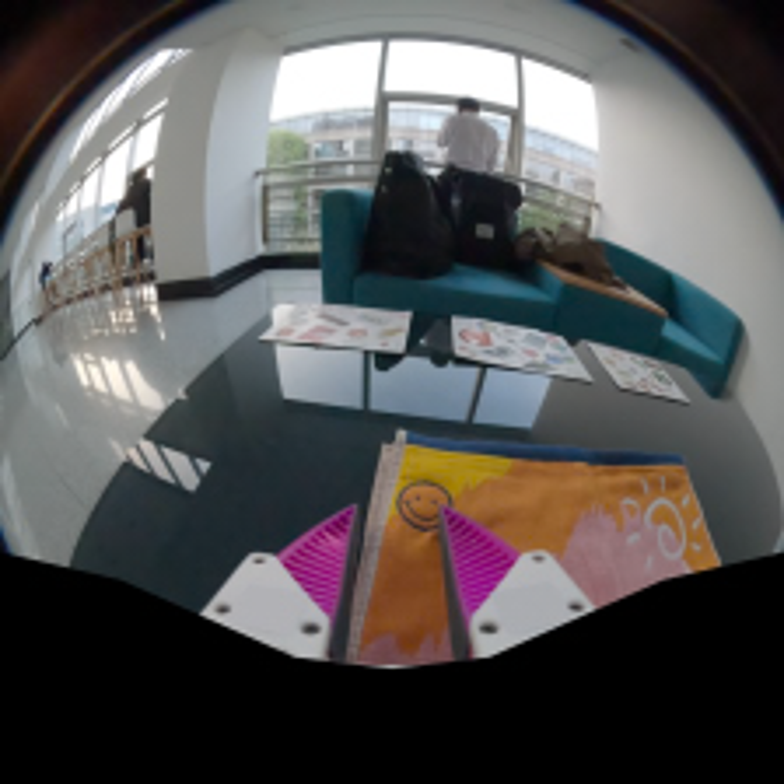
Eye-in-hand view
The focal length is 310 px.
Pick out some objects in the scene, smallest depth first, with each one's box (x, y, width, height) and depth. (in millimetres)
sticker sheet: [588, 343, 102, 59]; 407 mm
sticker sheet: [452, 318, 140, 64]; 422 mm
sticker sheet: [259, 304, 151, 50]; 451 mm
black backpack: [364, 150, 91, 130]; 759 mm
brown bag: [539, 224, 87, 66]; 771 mm
teal sofa: [322, 189, 420, 207]; 795 mm
black backpack: [444, 168, 78, 102]; 1019 mm

